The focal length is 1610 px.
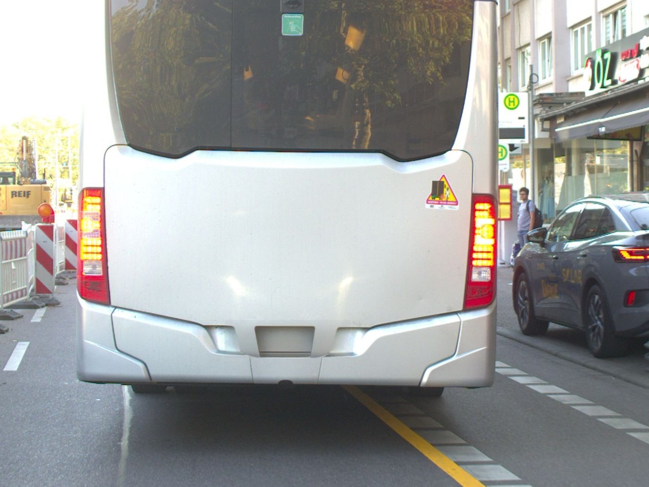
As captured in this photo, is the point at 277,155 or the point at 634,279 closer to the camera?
the point at 277,155

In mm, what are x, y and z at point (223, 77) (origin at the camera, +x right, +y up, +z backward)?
(-582, 949, -9229)

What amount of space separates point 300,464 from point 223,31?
2.58 m

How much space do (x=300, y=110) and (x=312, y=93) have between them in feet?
0.40

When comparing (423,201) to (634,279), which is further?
(634,279)

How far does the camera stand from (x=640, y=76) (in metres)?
30.9

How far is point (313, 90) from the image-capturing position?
9.17m

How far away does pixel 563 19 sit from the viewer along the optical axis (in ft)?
147

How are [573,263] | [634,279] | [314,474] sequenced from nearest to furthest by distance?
1. [314,474]
2. [634,279]
3. [573,263]

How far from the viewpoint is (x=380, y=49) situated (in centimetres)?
920

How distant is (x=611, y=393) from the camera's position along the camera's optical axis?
13424 mm

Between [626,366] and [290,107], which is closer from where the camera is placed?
[290,107]

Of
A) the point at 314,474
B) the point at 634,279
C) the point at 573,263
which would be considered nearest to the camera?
the point at 314,474

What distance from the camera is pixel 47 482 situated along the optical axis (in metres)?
8.93

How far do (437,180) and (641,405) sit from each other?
4287 mm

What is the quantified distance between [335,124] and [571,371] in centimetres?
665

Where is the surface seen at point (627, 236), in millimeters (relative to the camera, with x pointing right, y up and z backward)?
(2889, 70, -15325)

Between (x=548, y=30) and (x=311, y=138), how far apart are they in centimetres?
3858

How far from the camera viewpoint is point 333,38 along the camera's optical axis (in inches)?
362

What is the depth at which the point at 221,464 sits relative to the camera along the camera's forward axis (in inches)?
374

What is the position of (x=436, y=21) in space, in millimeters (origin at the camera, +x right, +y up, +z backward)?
(644, 1269, -9231)

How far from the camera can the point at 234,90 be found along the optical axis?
9148mm

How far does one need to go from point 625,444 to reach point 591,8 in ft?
111
